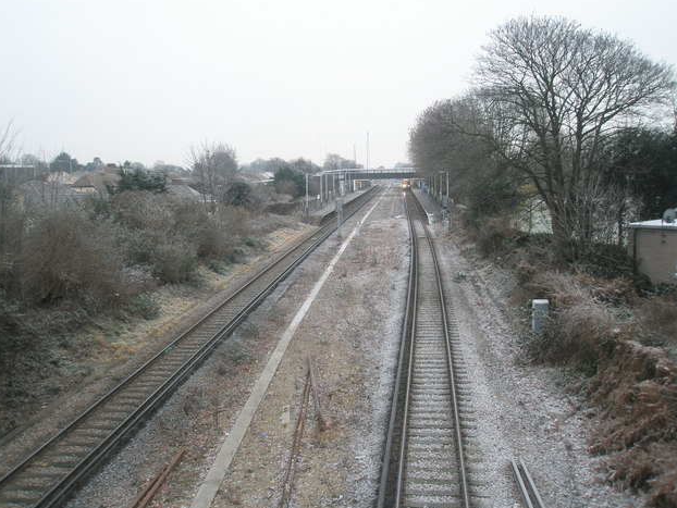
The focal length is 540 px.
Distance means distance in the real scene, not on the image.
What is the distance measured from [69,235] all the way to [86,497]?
8400mm

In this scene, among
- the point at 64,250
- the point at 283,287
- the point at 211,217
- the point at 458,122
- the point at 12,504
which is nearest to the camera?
the point at 12,504

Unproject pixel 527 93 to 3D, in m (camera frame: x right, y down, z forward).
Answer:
(7.50, -6.40, 21.54)

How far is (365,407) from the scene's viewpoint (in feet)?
34.1

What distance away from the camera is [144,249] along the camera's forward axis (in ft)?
63.7

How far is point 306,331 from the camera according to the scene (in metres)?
15.2

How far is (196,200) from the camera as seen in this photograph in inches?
1031

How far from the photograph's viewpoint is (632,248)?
1921cm

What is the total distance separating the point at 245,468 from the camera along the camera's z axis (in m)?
8.35

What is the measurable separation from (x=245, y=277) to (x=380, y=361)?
37.5ft

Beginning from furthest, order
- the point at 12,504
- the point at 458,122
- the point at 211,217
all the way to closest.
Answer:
the point at 458,122 → the point at 211,217 → the point at 12,504

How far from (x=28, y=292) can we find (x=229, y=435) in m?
7.53

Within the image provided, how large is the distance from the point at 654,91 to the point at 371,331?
14750mm

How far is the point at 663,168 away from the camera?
22.7m

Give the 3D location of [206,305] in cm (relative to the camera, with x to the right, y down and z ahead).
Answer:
(-449, 174, 1836)

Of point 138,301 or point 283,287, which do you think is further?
point 283,287

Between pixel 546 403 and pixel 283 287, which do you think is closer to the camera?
pixel 546 403

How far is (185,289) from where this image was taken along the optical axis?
19.9 meters

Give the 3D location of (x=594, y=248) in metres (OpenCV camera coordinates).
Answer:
(8.72, -0.18, 18.44)

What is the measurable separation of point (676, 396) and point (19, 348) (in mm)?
12006

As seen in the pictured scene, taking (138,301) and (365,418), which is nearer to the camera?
(365,418)

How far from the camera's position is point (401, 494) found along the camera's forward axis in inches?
292

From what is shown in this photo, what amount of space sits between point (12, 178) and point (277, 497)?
11.8m
